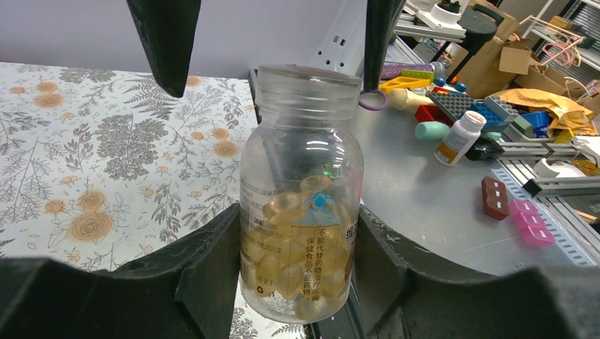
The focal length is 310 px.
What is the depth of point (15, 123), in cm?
45.4
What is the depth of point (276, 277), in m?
0.115
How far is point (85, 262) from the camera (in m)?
0.337
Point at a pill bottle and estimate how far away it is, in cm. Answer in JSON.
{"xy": [301, 174], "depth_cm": 10.5}
